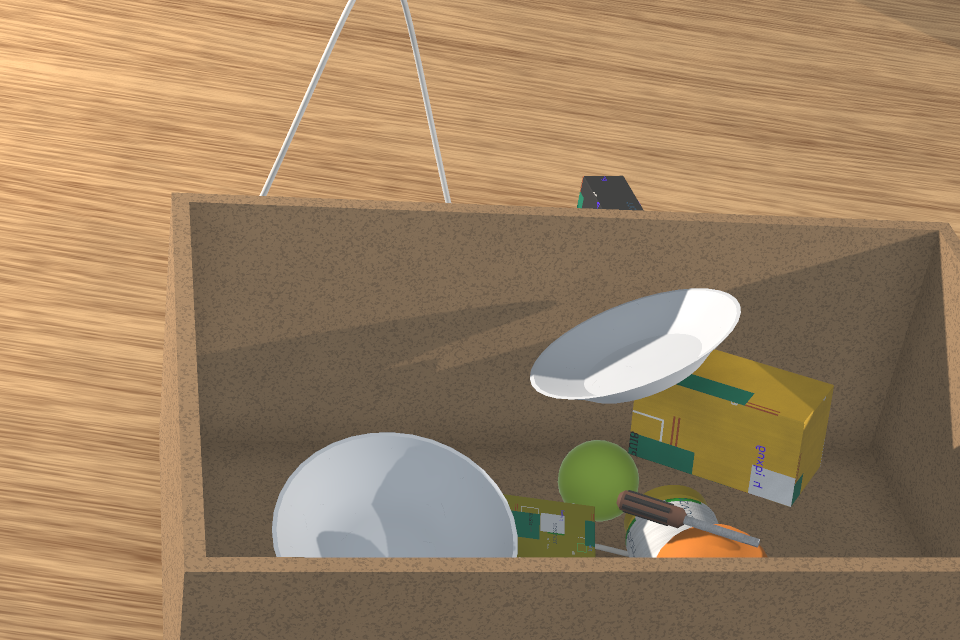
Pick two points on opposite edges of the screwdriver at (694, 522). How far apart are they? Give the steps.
Physical span ≈ 9.6 cm
Edges: (617, 498), (758, 543)
Span in the image = √((758 − 617)² + (543 − 498)²) = 148 px
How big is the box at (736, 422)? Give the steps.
Physical span ≈ 13.2 cm
Edges: (649, 396), (822, 449)
Span in the image = √((822 − 649)² + (449 − 396)²) = 181 px
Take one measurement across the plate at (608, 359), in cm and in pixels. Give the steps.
Physical span ≈ 15.7 cm
Edges: (535, 388), (740, 309)
Span in the image = √((740 − 535)² + (388 − 309)²) = 220 px
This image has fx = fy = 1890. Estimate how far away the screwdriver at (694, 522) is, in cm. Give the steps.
Distance from the camera = focal length × physical span / span in the image = 1890 × 9.6 / 148 = 122.6 cm
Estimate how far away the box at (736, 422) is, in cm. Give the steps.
Distance from the camera = focal length × physical span / span in the image = 1890 × 13.2 / 181 = 137.8 cm
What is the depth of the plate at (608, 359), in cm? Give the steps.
Distance from the camera = focal length × physical span / span in the image = 1890 × 15.7 / 220 = 134.9 cm
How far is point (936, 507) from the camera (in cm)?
145.5
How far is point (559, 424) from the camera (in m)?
1.52
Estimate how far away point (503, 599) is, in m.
1.08
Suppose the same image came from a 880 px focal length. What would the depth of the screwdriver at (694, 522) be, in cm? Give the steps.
Distance from the camera = focal length × physical span / span in the image = 880 × 9.6 / 148 = 57.1 cm
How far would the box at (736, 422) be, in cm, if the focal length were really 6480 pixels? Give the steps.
Distance from the camera = focal length × physical span / span in the image = 6480 × 13.2 / 181 = 472.6 cm
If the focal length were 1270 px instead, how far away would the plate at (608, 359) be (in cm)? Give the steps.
Distance from the camera = focal length × physical span / span in the image = 1270 × 15.7 / 220 = 90.6 cm
